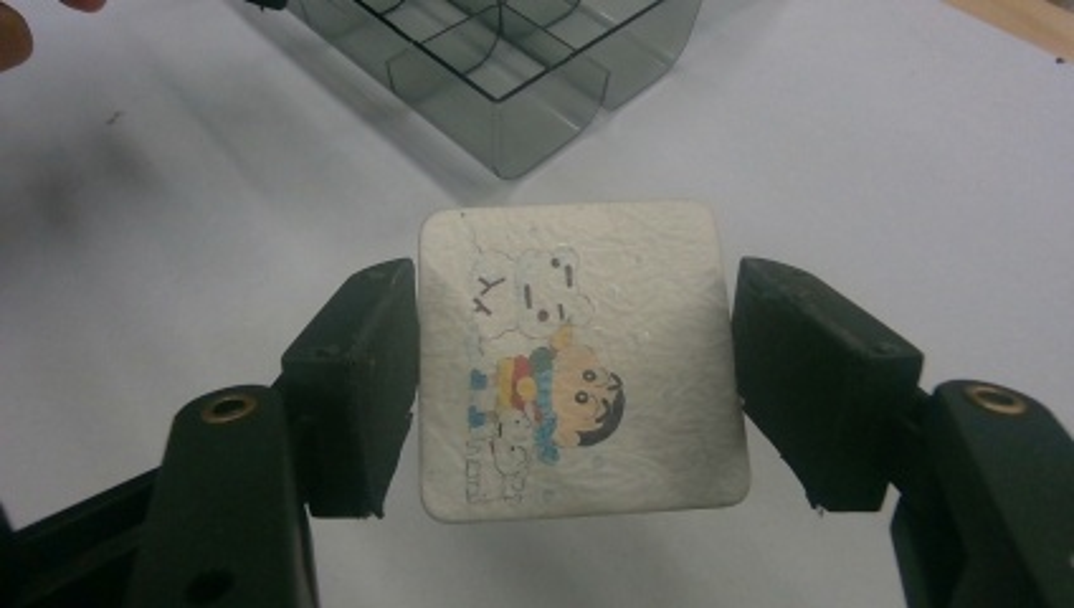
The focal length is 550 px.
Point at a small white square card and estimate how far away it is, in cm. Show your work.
Position in the image: (578, 424)
Edge pixels: (421, 367), (730, 352)
Size in pixels = sqrt((730 - 421)^2 + (367 - 352)^2) = 309 px
Real size ≈ 5.0 cm
Distance from the camera = focal length * real size / size in pixels = 550 * 5.0 / 309 = 8.9 cm
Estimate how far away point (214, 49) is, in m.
0.246
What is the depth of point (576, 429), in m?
0.086
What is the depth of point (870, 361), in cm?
6.7
